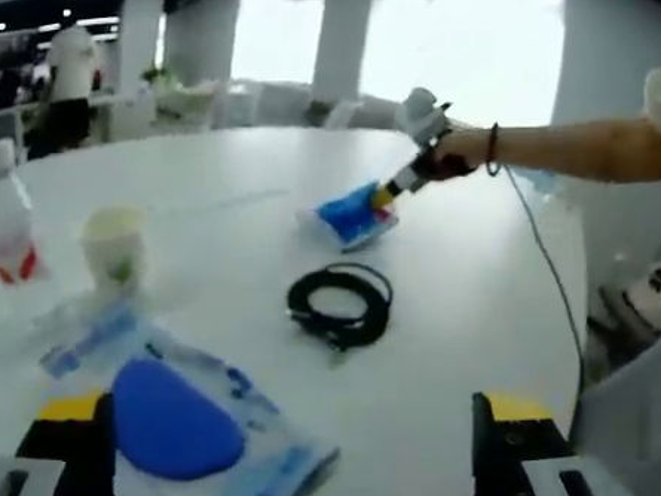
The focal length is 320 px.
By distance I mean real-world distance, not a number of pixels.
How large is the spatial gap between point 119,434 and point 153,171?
57.0 centimetres

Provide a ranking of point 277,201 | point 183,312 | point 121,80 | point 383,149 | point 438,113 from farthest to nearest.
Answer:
point 121,80, point 383,149, point 277,201, point 438,113, point 183,312

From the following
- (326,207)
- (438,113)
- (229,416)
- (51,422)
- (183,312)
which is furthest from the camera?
(326,207)

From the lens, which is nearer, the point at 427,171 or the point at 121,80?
the point at 427,171

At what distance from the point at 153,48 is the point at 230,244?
564.1 centimetres

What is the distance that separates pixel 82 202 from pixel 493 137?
642 millimetres

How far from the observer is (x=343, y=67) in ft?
8.89

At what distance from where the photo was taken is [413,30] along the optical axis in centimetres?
217.4

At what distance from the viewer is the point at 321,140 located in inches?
42.66

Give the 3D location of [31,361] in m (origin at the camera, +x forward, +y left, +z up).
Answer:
(0.162, 0.248, -0.094)

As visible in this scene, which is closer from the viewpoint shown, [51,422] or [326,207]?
[51,422]

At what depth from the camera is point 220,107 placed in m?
2.54

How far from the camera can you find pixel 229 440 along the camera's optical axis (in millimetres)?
164

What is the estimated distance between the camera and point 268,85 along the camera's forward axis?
221.9 cm

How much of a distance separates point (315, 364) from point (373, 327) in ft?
0.23

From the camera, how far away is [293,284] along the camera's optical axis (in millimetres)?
325

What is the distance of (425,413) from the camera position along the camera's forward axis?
0.726ft

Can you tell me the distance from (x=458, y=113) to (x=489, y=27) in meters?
0.80

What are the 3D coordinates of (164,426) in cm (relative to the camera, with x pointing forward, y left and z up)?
(15.6, 10.3, -11.4)

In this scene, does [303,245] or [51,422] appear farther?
[303,245]

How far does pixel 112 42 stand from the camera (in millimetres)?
3684

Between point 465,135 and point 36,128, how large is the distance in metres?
2.67

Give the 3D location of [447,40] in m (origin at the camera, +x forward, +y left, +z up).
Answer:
(2.025, -0.999, 1.664)
